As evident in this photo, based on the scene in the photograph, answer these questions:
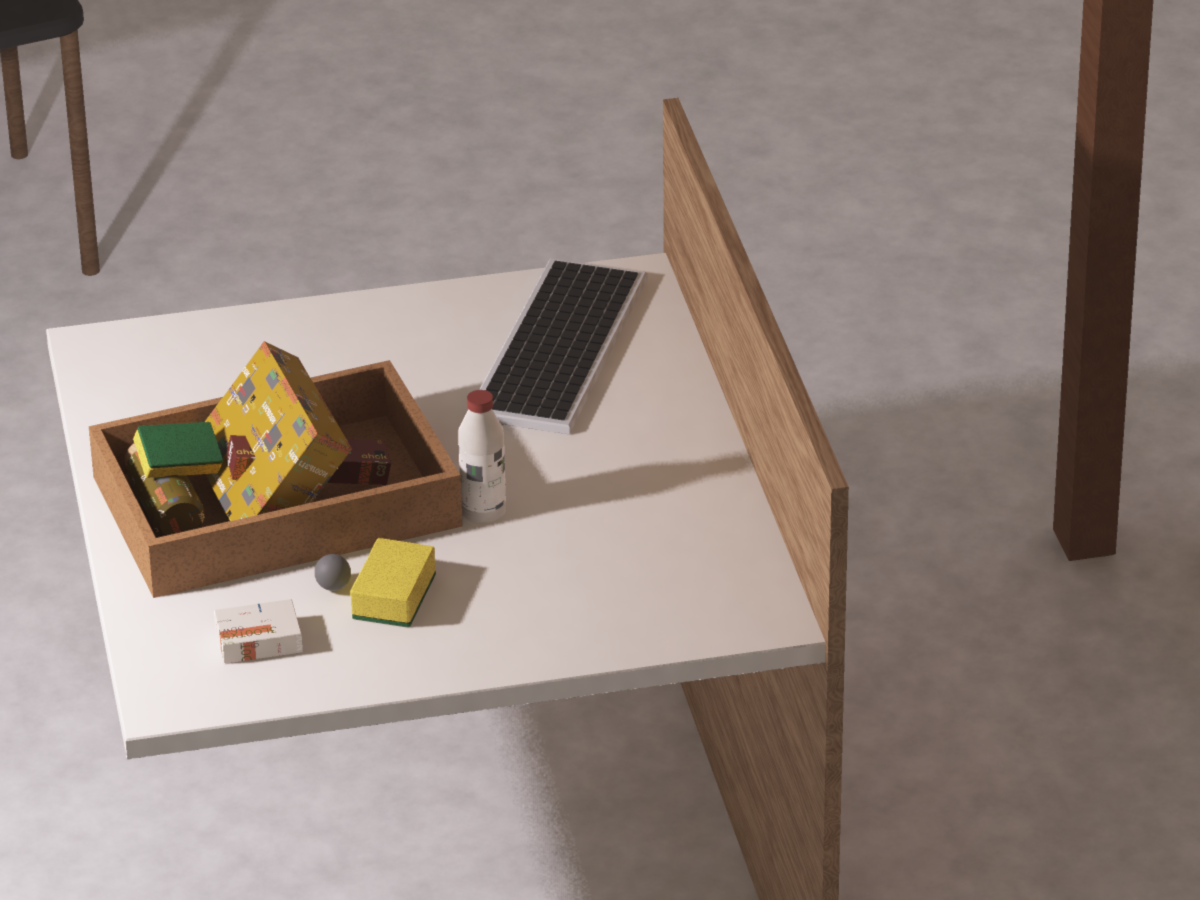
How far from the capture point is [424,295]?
5.65 m

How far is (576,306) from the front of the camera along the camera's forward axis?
560.0 cm

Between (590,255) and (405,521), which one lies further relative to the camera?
(590,255)

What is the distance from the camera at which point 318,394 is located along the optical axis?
17.203ft

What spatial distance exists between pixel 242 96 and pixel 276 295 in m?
0.61

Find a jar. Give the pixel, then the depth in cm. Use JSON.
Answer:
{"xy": [165, 498], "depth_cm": 518.8}

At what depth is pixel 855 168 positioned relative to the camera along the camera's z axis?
7.12 m

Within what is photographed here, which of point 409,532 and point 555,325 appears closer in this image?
point 409,532

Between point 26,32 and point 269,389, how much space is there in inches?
60.77

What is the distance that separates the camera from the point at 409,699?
4.97 m

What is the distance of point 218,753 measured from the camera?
5.92 meters

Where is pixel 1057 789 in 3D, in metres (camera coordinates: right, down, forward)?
(0.603, 0.448, 5.836)

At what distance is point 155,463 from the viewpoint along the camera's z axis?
204.62 inches

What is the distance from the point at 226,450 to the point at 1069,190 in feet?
7.21

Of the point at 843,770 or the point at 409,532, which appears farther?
the point at 843,770

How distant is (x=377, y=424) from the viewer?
541.1 cm

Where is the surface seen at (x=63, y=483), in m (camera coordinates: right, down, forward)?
(-0.779, 0.049, 6.431)

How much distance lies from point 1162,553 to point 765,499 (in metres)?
1.15
